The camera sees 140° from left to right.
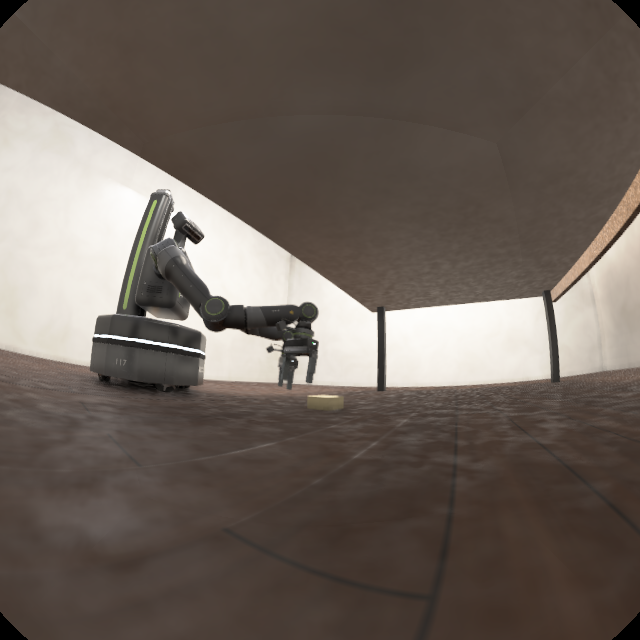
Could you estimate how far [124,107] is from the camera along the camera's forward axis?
14.78 inches

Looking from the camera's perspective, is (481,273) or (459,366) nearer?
(481,273)

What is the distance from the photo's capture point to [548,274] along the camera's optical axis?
121.3cm

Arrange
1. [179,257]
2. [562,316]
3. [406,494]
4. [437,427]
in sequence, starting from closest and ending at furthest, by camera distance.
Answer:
1. [406,494]
2. [437,427]
3. [179,257]
4. [562,316]

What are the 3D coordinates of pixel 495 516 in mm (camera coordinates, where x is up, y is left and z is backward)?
(-128, -114, -108)

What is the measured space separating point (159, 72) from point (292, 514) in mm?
791

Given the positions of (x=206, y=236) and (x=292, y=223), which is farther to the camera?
(x=206, y=236)

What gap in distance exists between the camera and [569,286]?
1414 mm

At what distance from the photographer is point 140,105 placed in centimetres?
38.9

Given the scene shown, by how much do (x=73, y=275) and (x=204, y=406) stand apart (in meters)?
2.033

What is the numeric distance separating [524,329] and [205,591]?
3.376 metres

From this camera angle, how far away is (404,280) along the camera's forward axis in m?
1.560

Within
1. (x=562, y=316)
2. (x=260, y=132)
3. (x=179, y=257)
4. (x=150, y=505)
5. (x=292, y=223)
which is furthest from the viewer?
(x=562, y=316)

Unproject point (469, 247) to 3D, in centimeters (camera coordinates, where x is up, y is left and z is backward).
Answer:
(34.9, -71.9, -108.2)

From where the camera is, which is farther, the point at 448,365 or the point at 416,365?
the point at 416,365

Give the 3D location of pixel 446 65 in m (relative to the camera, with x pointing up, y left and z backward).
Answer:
(0.538, -0.268, -0.315)

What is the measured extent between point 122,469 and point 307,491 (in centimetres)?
16.3

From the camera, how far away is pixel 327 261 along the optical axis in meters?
1.356

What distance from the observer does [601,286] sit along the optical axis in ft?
5.673

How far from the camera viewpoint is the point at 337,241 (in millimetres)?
1146

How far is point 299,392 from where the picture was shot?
163.5cm

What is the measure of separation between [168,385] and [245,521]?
877 millimetres

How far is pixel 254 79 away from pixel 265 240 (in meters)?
3.549
